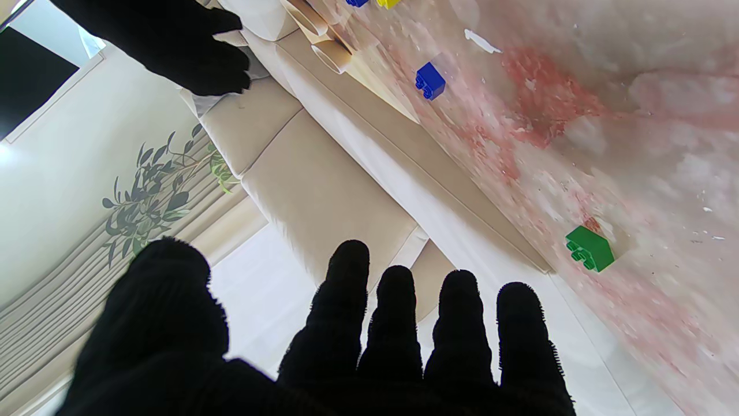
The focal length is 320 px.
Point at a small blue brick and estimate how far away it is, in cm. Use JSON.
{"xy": [429, 80], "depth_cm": 37.3}
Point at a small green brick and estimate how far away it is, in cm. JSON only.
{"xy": [589, 246], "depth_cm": 29.9}
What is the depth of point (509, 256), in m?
0.522
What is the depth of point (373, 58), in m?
0.554
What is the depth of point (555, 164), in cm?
28.0
